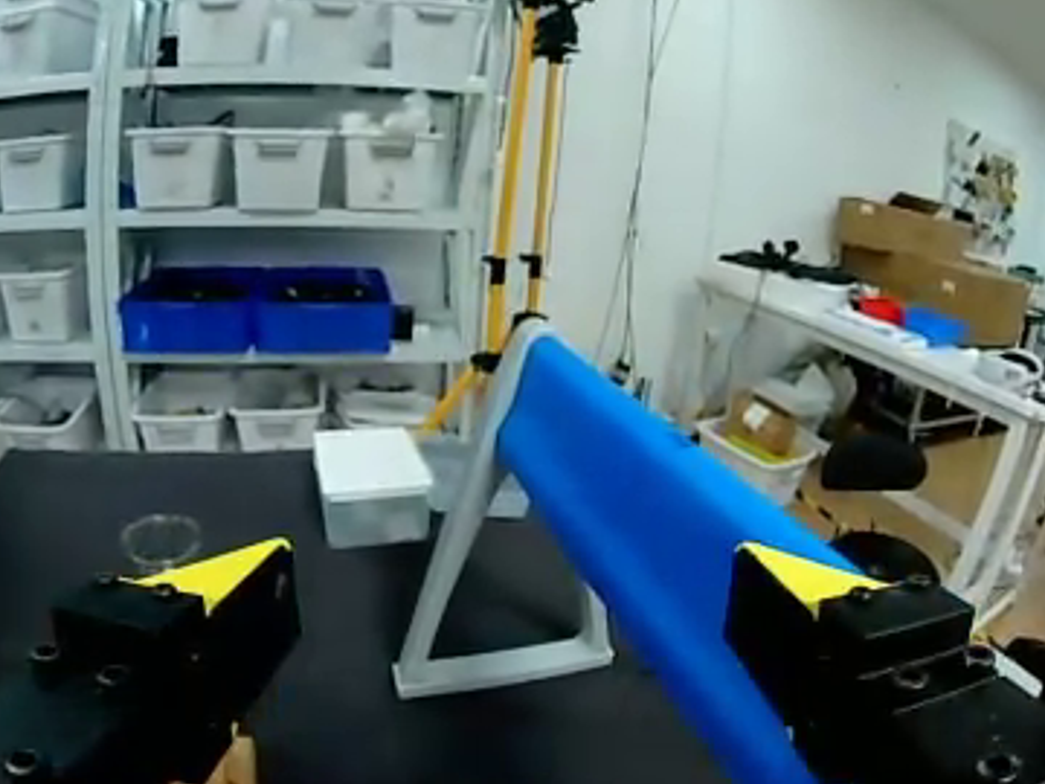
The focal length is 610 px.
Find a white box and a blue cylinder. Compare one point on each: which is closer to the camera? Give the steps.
White box: at (367, 486), depth ≈ 54.1 cm
Blue cylinder: at (637, 561), depth ≈ 20.0 cm
Depths: 20.0 < 54.1
Answer: blue cylinder
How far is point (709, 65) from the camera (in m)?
2.555
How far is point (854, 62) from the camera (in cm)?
281.4
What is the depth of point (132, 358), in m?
1.595
